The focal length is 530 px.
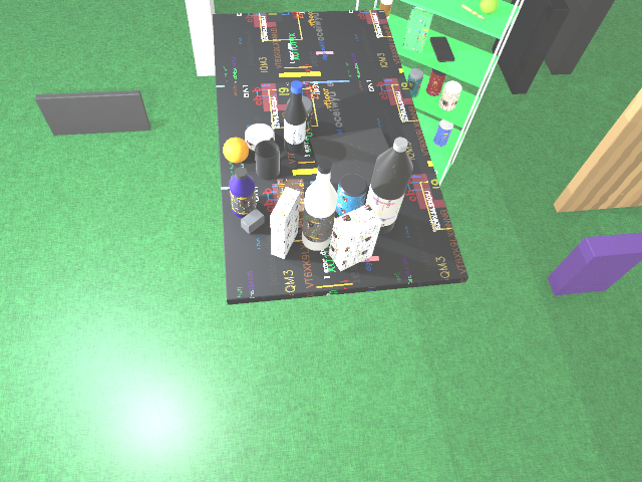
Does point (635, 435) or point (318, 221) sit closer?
point (318, 221)

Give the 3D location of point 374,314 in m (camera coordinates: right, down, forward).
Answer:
(0.233, 0.320, 2.297)

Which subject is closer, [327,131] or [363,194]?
[363,194]

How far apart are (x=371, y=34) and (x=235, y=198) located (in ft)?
2.896

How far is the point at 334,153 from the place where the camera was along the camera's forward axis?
1.515m

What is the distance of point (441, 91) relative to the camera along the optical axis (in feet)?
7.829

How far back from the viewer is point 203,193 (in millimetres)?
2570

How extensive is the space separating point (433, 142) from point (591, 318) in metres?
1.069

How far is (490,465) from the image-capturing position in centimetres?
200.5

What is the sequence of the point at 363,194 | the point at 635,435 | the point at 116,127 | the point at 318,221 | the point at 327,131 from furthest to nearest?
1. the point at 116,127
2. the point at 635,435
3. the point at 327,131
4. the point at 363,194
5. the point at 318,221

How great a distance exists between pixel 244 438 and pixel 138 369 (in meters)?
0.506

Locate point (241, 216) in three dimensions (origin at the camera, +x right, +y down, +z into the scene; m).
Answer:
(-0.211, -0.065, 1.397)

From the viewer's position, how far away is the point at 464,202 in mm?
2654

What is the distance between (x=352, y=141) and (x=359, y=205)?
25.9 cm

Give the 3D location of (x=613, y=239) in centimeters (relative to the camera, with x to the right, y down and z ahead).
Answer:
(118.9, -0.6, 215.1)

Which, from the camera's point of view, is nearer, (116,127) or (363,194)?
(363,194)

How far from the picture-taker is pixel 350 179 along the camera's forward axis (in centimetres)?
135.7

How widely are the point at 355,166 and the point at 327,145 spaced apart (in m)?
0.108

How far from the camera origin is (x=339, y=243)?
126.4 cm

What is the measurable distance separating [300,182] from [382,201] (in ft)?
0.797

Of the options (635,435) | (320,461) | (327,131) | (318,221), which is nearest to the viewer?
(318,221)

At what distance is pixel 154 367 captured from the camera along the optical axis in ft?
6.926

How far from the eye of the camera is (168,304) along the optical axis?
2.254 m
